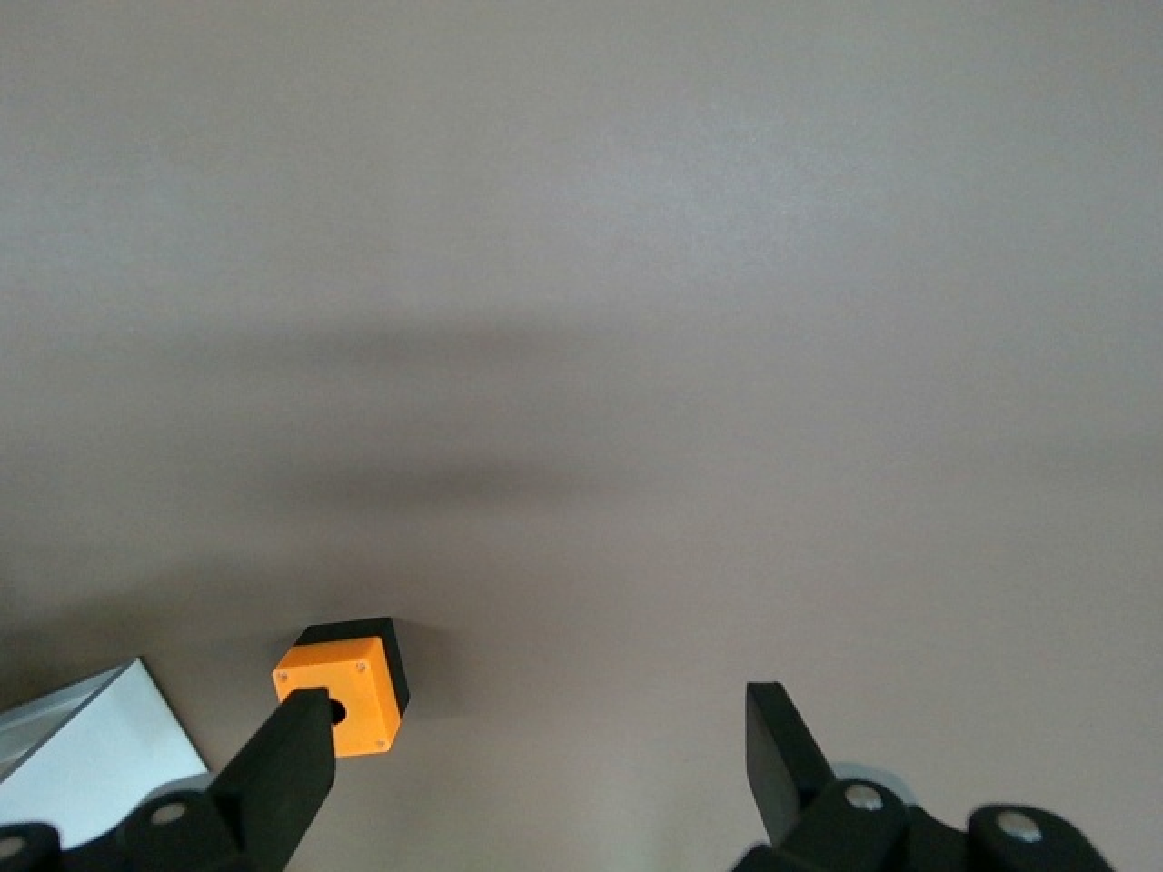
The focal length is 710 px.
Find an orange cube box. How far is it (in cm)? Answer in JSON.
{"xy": [342, 687], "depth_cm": 50.1}
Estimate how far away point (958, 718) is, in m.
0.574
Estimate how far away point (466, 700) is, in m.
0.575
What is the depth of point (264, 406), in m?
0.513
